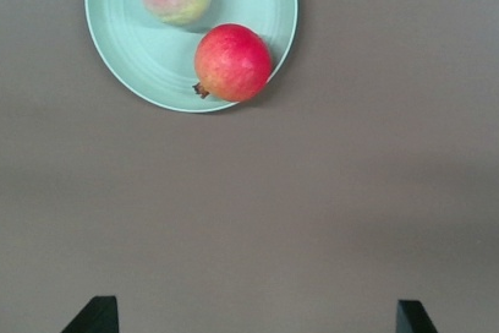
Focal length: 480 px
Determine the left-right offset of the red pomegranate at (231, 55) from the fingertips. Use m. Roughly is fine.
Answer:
0.05 m to the left
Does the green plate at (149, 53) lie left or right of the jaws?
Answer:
Left
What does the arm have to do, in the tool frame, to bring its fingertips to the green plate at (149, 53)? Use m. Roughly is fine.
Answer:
0.15 m to the left, 0.11 m up, 0.38 m forward
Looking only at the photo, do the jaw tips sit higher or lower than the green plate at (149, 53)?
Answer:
Lower
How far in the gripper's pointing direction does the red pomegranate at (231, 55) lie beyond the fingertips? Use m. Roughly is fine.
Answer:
0.31 m
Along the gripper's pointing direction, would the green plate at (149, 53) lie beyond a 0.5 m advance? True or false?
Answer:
False
